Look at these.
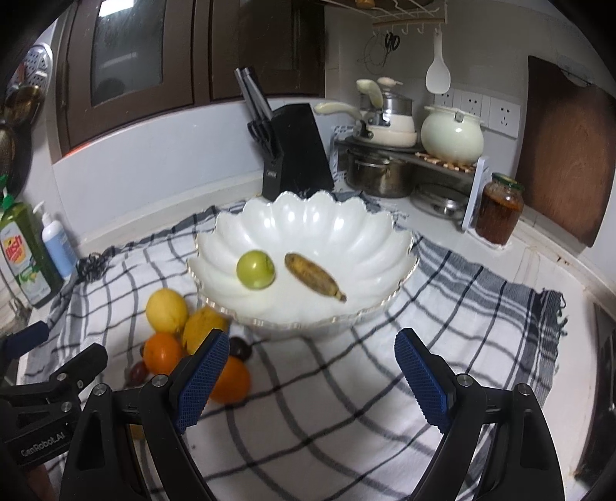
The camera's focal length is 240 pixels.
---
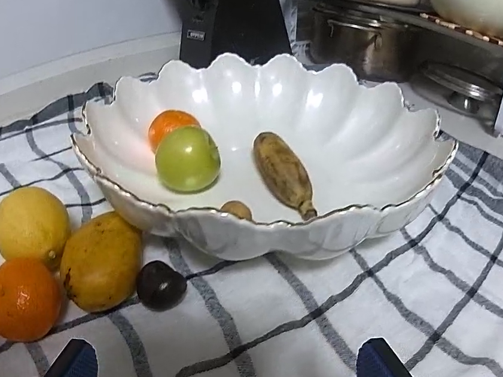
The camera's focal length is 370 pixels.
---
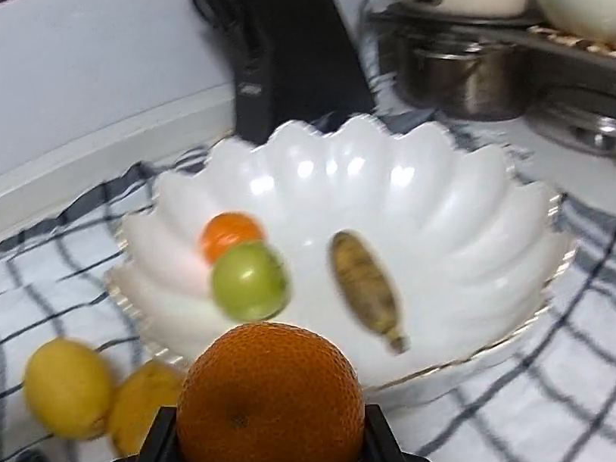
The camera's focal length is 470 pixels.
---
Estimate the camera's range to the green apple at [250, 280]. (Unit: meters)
0.27
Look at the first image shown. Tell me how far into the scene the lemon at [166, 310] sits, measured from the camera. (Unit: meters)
0.22
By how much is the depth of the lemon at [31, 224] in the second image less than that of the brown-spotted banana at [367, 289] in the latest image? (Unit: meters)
0.07
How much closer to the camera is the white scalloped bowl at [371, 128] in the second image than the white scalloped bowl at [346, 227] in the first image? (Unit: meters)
0.06
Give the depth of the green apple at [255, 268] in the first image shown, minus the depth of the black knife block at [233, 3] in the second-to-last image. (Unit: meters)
-0.15
